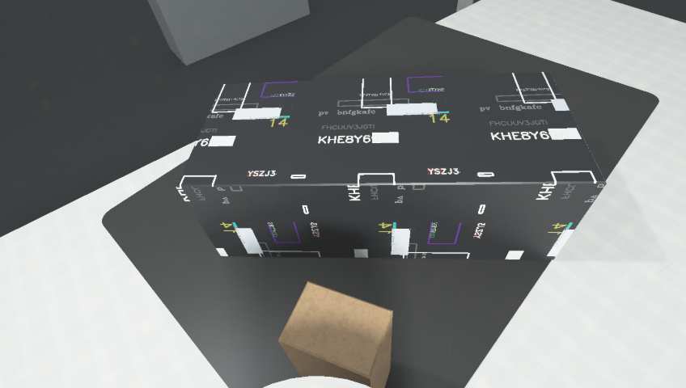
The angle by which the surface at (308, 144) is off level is 0°.
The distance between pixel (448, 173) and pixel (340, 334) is 10.3 cm.
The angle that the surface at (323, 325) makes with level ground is 0°.
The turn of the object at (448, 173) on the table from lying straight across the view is 3°.
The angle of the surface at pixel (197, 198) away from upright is 0°.
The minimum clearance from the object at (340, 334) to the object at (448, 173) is 6.0 cm.
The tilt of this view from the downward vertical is 40°.
